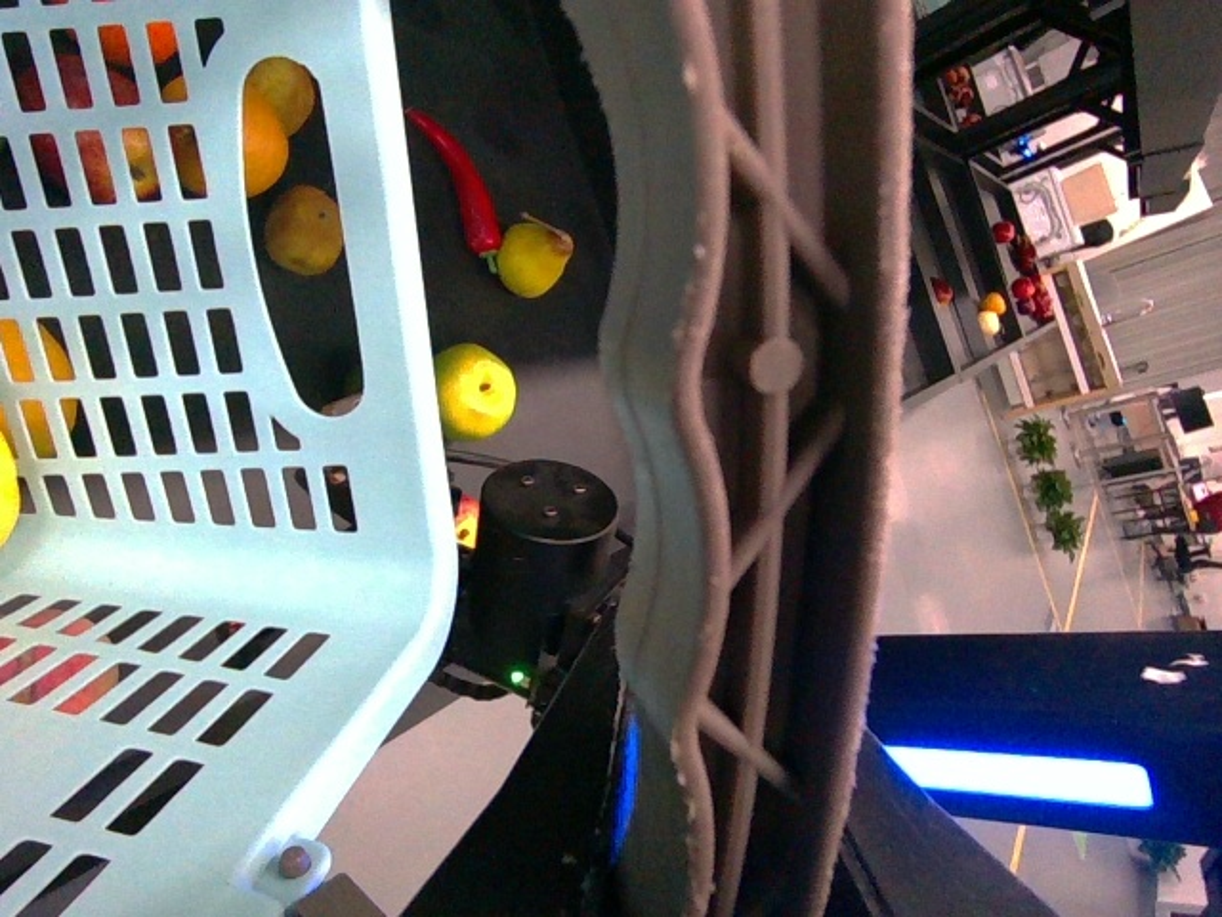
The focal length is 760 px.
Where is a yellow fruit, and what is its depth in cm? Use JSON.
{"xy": [474, 392], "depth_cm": 60.5}
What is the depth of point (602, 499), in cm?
32.3
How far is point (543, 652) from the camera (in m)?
0.303
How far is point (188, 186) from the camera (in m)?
0.240
